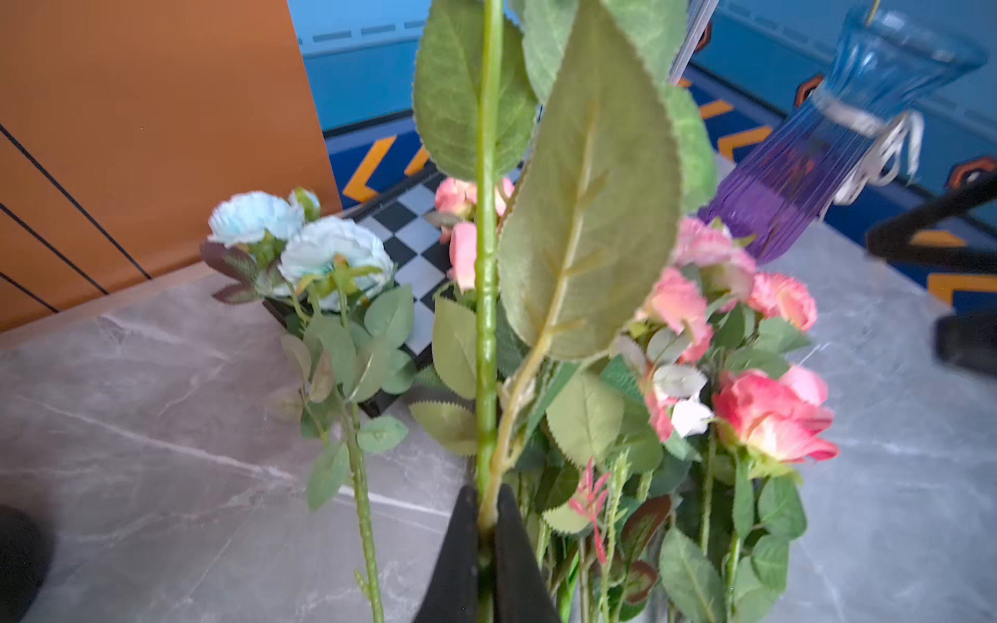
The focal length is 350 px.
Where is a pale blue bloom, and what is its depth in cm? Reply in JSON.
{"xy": [254, 213], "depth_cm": 24.8}
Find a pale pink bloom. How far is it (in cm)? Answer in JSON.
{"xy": [780, 297], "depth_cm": 34.1}
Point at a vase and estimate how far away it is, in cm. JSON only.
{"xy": [829, 150], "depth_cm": 33.0}
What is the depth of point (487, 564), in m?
0.069
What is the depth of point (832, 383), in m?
0.356
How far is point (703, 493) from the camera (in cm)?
26.1
